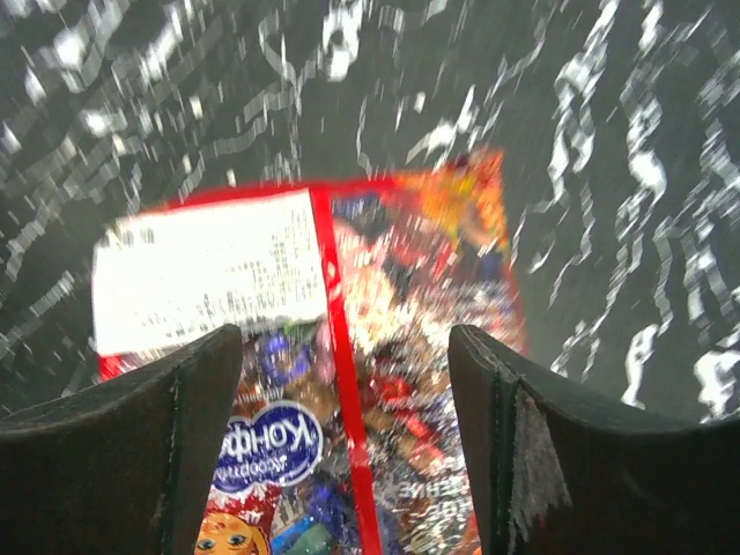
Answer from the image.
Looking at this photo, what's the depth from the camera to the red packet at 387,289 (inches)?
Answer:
8.1
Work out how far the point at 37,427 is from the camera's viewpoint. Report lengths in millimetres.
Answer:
65
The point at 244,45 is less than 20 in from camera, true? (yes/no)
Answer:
yes
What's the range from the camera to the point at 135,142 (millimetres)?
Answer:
260
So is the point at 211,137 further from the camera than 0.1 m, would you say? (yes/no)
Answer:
yes
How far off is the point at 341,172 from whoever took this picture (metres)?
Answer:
0.273
